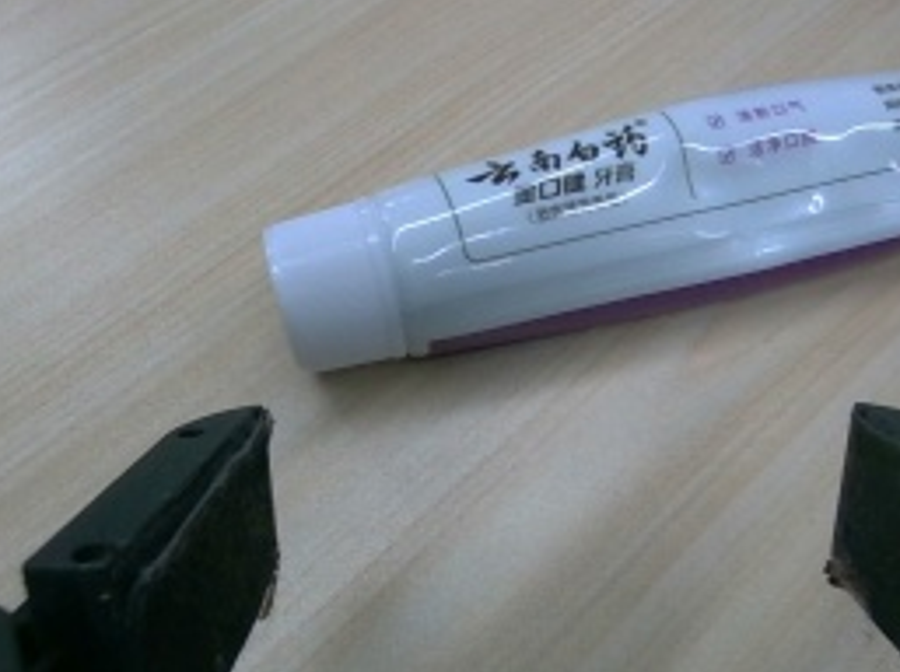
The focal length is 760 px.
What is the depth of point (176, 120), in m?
0.17
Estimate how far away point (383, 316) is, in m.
0.13
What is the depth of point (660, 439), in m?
0.14
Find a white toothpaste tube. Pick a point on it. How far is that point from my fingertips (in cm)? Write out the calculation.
Where the fingertips would meet: pixel (562, 442), depth ~ 11.4 cm
White toothpaste tube: pixel (628, 222), depth ~ 13.3 cm
Forward = object depth - fingertip depth = 13.3 - 11.4 = 1.9 cm
Right of the fingertips ~ 1.3 cm
Down from the fingertips ~ -3.7 cm
Distance = sqrt(forward**2 + right**2 + down**2) = sqrt(1.9**2 + 1.3**2 + (-3.7)**2) = 4.4 cm
